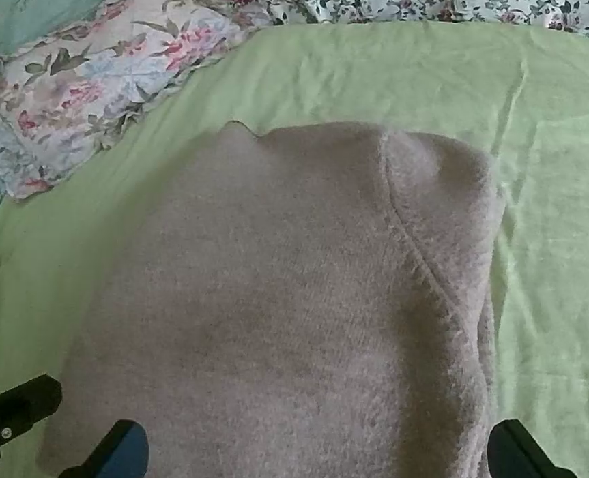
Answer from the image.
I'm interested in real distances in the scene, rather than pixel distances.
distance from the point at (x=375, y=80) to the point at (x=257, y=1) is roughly 30 centimeters
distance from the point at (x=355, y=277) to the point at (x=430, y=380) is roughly 6 centimeters
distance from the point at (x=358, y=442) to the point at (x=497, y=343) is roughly 10 centimeters
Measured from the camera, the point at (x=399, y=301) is 18 centimeters away.
